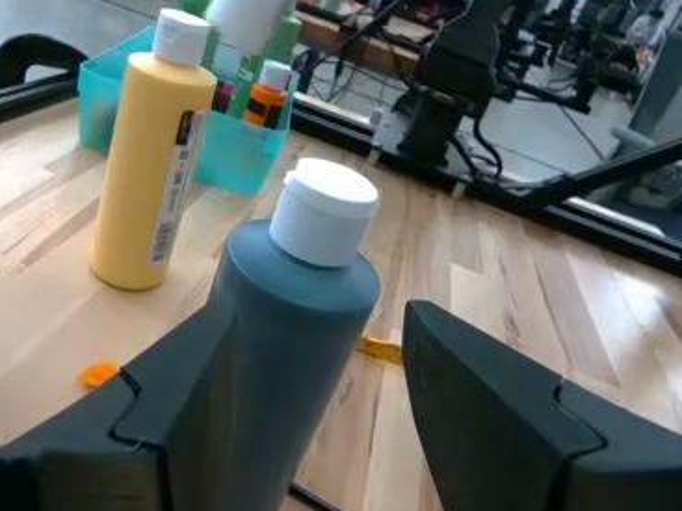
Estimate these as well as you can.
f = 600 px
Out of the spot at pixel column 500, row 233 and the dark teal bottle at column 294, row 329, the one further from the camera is the spot at pixel column 500, row 233.
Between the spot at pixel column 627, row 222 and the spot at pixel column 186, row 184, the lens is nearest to the spot at pixel column 186, row 184.
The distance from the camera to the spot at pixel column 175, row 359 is 8 centimeters.
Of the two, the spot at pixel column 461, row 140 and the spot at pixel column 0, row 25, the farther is the spot at pixel column 0, row 25.
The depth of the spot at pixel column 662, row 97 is 217 centimeters.
